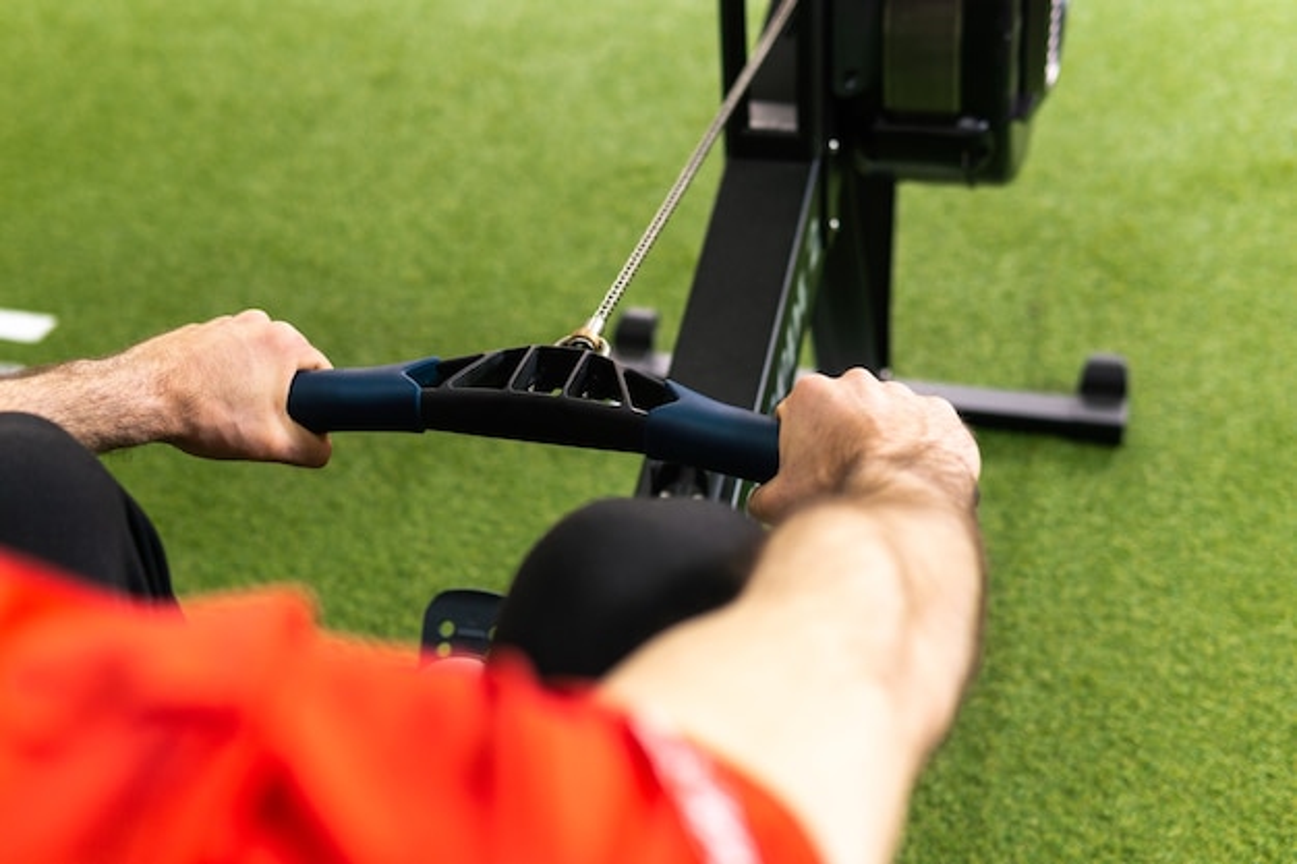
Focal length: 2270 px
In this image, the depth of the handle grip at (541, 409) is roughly 4.2 ft.
